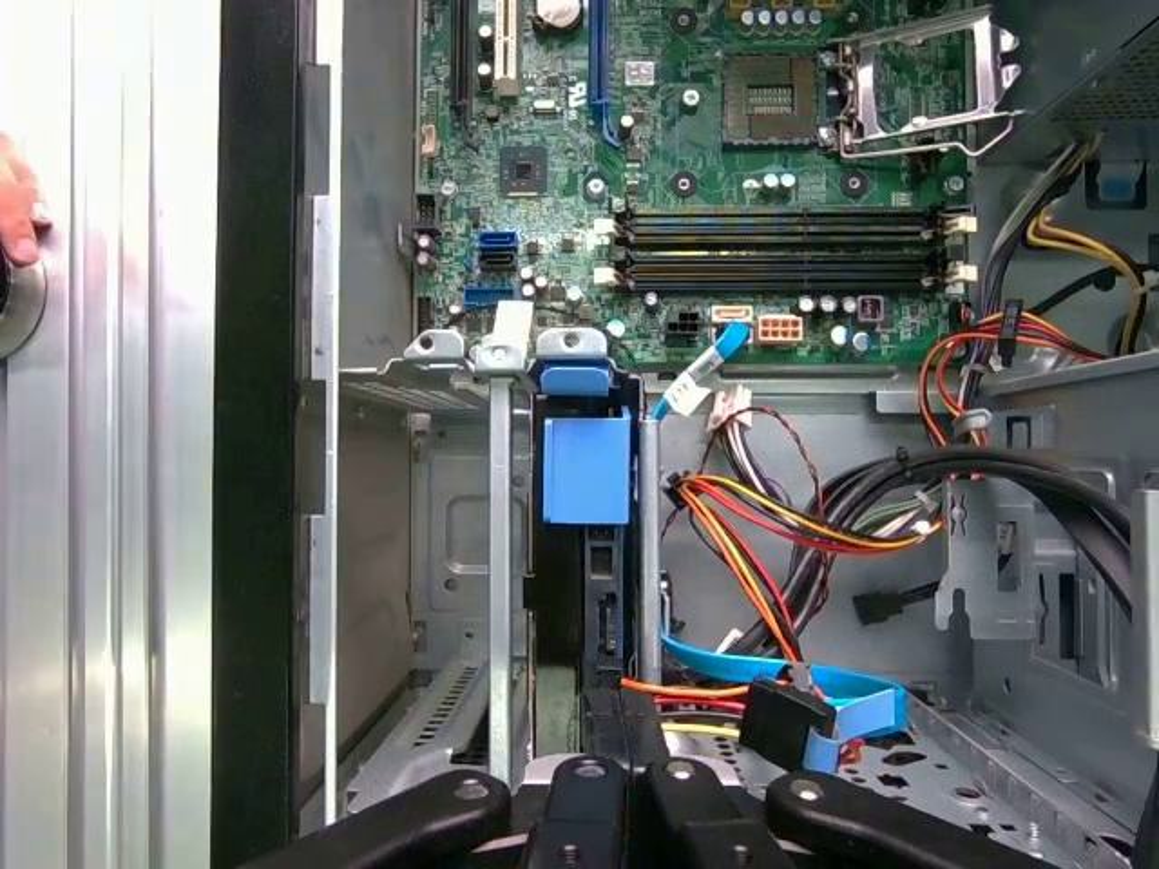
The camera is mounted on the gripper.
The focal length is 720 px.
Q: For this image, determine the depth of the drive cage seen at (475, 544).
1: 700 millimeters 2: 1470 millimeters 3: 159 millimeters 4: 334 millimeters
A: 4
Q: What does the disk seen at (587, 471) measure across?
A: 22 millimeters.
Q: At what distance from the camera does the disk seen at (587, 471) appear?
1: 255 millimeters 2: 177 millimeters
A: 2
